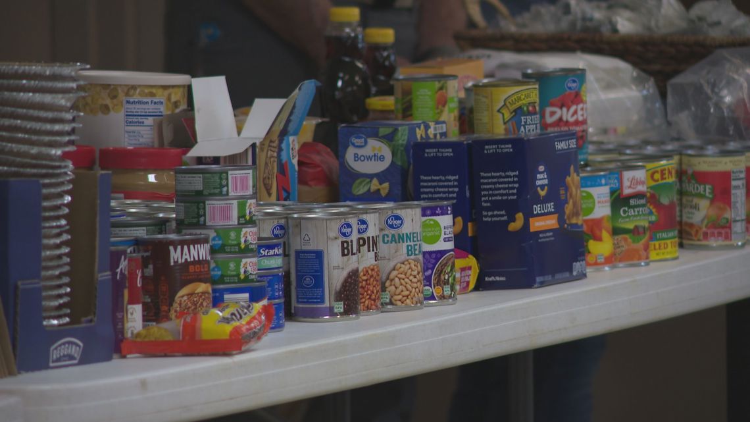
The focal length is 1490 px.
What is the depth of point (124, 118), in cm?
171.5
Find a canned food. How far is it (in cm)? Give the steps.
Position in the image: (400, 257)
Opposite edges: (400, 203), (401, 310)
Size in pixels = sqrt((401 - 400)^2 + (310 - 203)^2) = 107 px
True size: about 11.4 cm
Depth = focal length * true size / size in pixels = 1490 * 11.4 / 107 = 158.7 cm
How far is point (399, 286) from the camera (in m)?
1.586
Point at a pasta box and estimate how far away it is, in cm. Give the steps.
Position in the image: (528, 211)
Opposite edges: (526, 137), (531, 286)
Size in pixels = sqrt((531 - 526)^2 + (286 - 137)^2) = 149 px
True size: about 16.8 cm
Depth = focal length * true size / size in pixels = 1490 * 16.8 / 149 = 168.0 cm
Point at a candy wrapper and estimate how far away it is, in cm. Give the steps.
Position in the image: (205, 332)
Opposite edges: (122, 348), (272, 318)
Size in pixels = sqrt((272 - 122)^2 + (348 - 318)^2) = 153 px
True size: about 14.5 cm
Depth = focal length * true size / size in pixels = 1490 * 14.5 / 153 = 141.2 cm
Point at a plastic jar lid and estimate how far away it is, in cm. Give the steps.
Position in the image: (133, 78)
Opposite edges: (78, 75), (191, 79)
Size in pixels = sqrt((191 - 78)^2 + (79 - 75)^2) = 113 px
True size: about 12.9 cm
Depth = focal length * true size / size in pixels = 1490 * 12.9 / 113 = 170.1 cm
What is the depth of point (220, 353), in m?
1.411
